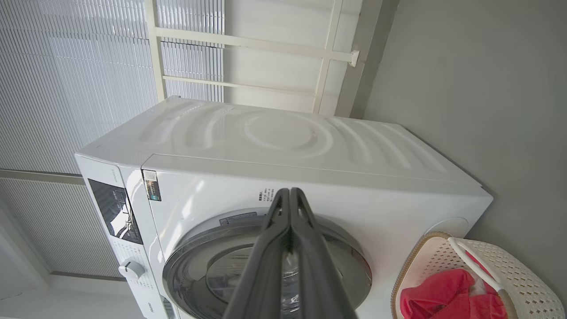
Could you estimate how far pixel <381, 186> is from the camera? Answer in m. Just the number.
0.401
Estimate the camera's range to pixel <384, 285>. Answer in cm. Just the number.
53.8
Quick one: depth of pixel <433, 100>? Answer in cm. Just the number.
64.5
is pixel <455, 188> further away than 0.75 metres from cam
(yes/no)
no
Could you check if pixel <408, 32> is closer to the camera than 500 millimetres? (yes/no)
no
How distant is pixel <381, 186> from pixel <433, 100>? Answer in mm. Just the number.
431
